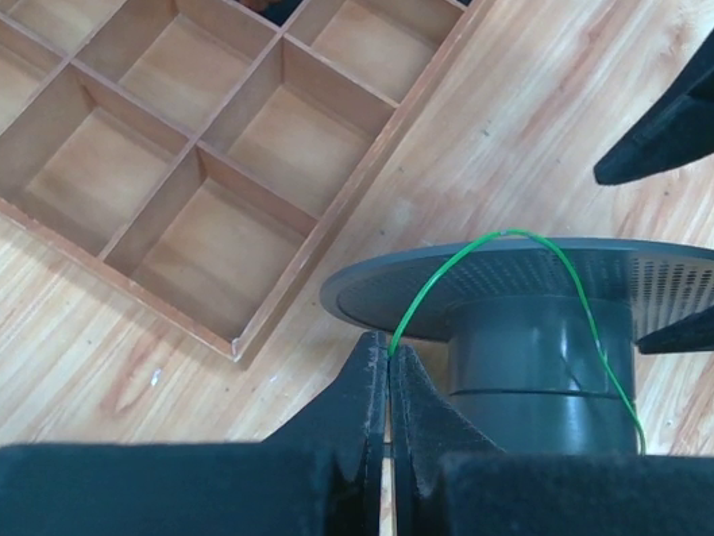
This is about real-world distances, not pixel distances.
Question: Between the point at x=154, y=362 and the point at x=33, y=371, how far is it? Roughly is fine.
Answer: 7 centimetres.

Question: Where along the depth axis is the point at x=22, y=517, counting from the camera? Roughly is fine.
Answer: 3 centimetres.

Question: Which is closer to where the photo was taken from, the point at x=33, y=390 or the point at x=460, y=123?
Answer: The point at x=33, y=390.

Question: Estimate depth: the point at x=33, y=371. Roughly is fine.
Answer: 33 centimetres.

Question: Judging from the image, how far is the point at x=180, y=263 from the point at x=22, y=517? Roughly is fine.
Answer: 33 centimetres.

